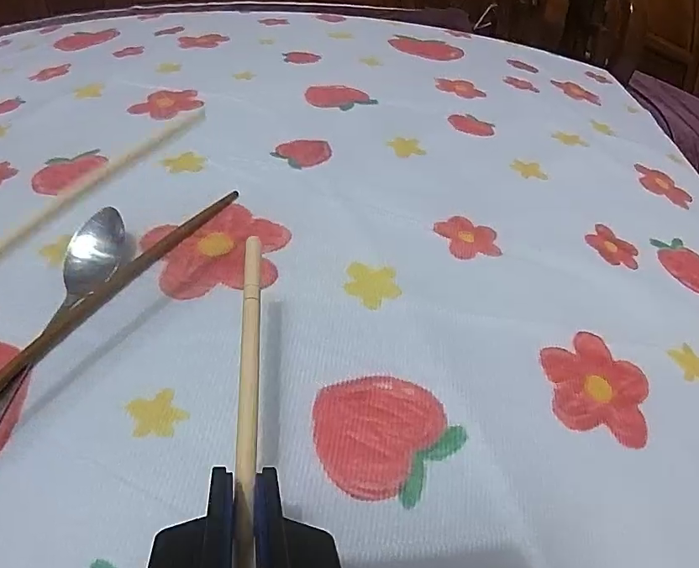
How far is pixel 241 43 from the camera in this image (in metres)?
0.472

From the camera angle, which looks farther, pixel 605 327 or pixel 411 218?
pixel 411 218

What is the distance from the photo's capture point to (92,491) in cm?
14.0

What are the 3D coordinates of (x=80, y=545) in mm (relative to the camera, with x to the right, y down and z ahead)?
(-79, 78, 126)

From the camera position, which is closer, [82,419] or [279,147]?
[82,419]

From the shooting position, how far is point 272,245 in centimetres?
23.7

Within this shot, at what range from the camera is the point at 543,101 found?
433mm

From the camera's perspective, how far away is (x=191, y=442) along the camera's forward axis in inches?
6.26

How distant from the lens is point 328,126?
335 millimetres

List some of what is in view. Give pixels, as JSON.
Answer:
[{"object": "chopstick", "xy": [248, 381]}]

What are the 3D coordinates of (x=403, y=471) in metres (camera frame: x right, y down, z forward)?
(0.019, 0.060, 0.160)

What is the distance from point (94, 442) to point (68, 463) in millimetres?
12

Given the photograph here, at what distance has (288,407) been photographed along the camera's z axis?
0.174 metres

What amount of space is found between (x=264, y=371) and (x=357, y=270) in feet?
0.224

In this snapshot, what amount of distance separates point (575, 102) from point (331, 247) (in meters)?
0.354

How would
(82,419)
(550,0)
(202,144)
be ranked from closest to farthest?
1. (82,419)
2. (202,144)
3. (550,0)

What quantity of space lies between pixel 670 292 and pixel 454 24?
0.938 m

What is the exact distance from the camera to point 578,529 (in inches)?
5.91
